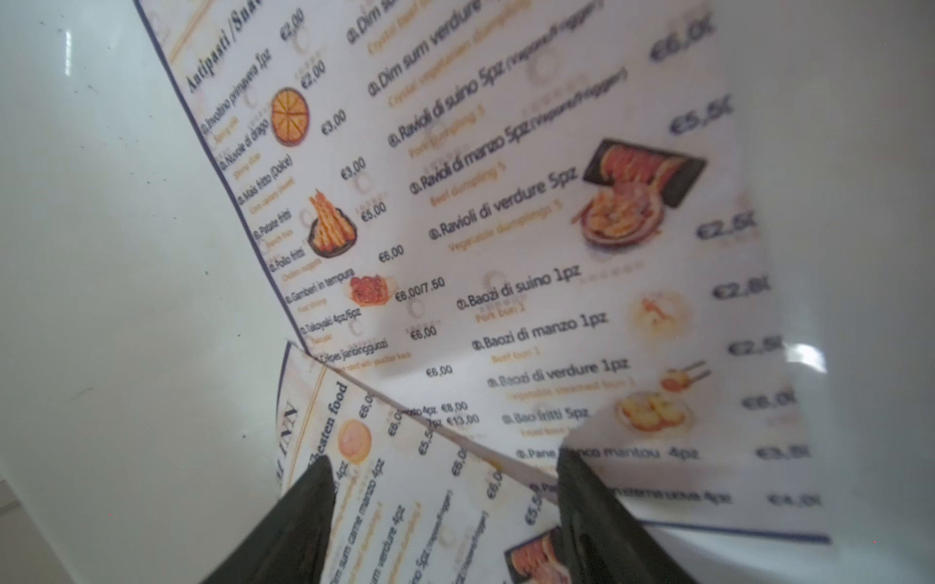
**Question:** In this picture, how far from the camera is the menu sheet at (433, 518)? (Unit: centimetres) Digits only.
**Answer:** 11

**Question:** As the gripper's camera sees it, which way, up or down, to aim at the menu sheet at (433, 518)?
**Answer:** down

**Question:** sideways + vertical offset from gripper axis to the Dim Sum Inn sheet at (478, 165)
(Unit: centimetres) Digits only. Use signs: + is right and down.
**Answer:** 1, -8

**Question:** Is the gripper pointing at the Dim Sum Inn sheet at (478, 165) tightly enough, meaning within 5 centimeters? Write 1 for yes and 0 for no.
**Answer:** 0

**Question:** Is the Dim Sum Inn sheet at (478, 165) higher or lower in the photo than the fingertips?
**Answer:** higher

